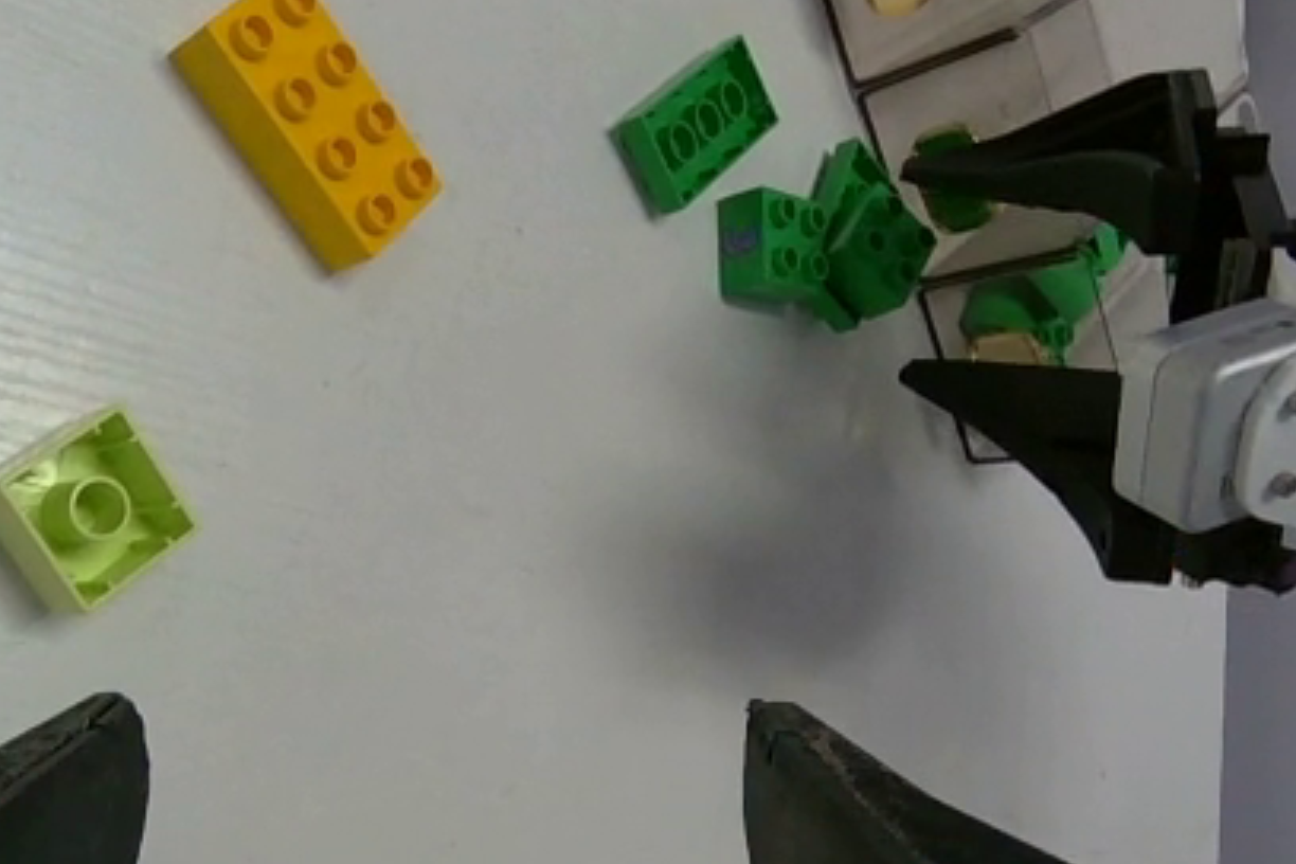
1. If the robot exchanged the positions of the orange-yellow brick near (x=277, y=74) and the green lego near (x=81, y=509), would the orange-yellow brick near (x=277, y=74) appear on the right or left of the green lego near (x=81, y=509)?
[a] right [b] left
[b] left
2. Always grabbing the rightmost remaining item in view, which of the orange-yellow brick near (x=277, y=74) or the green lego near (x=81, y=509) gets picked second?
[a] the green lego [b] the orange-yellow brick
[a] the green lego
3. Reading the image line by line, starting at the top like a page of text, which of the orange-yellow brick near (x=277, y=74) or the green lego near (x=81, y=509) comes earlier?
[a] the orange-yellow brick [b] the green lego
[a] the orange-yellow brick
